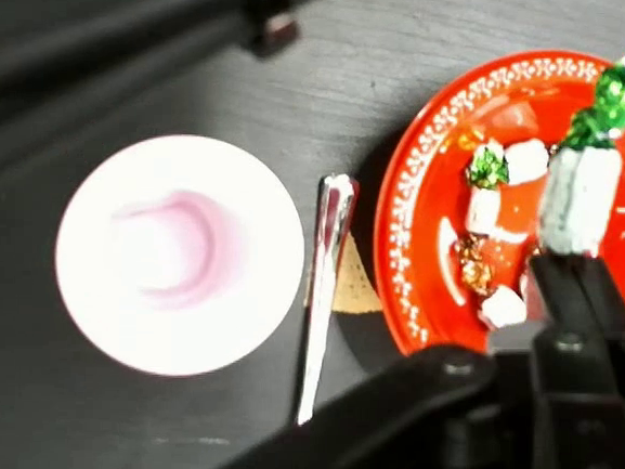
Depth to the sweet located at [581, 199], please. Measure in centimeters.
Somewhere near 15.9 centimeters.
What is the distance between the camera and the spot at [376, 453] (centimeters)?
Around 10.1 centimeters.
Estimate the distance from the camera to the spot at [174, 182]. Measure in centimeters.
I'd say 27.7 centimeters.
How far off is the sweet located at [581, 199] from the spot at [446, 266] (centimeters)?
I'd say 22.4 centimeters.
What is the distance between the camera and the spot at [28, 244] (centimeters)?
35.7 centimeters or so.
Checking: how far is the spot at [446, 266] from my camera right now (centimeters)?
Its depth is about 38.2 centimeters.
